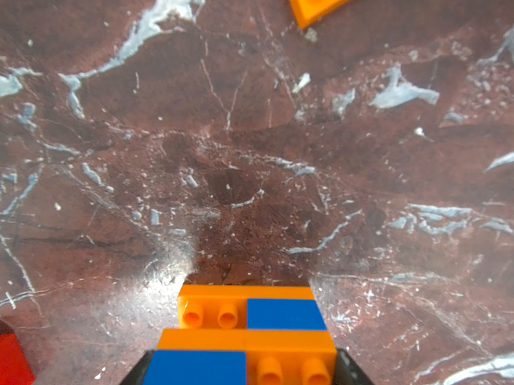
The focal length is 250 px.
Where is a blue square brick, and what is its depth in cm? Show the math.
Position in the image: (190, 379)
Opposite edges: (144, 379), (246, 380)
Apparent size = sqrt((246 - 144)**2 + (380 - 379)**2) = 102 px
Real size ~ 3.0 cm
Distance = focal length * real size / apparent size = 250 * 3.0 / 102 = 7.4 cm
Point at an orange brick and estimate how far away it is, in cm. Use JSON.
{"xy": [210, 305], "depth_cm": 10.9}
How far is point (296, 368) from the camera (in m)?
0.085
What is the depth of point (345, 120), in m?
0.102
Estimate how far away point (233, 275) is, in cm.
12.3
